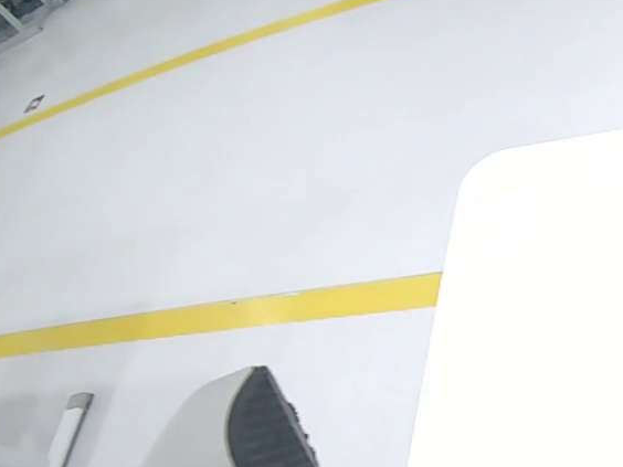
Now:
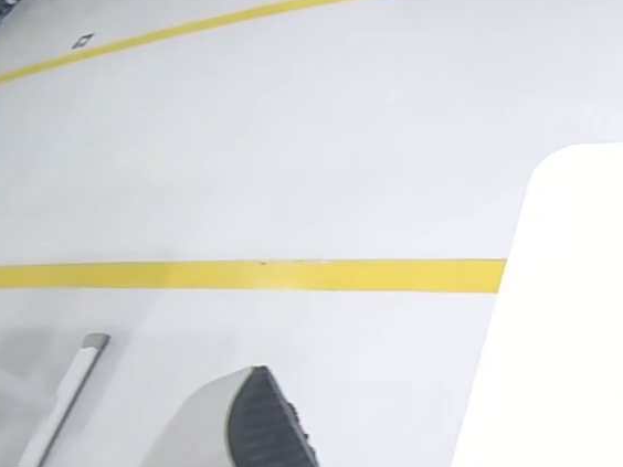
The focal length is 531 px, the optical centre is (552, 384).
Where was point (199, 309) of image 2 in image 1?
[177, 356]
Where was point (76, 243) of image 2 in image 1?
[50, 306]
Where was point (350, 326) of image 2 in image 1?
[326, 354]
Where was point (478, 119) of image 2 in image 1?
[429, 132]
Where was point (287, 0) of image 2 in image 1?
[229, 37]
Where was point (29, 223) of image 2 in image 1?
[2, 292]
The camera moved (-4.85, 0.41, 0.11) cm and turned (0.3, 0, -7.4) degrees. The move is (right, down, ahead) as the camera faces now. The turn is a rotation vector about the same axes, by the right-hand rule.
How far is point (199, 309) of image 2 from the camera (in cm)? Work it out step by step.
Match in image 1: (177, 356)
Lens distortion: too large to triangulate
Depth: about 144.4 cm
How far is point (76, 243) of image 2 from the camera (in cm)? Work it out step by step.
Match in image 1: (50, 306)
Lens distortion: too large to triangulate
Depth: about 170.8 cm
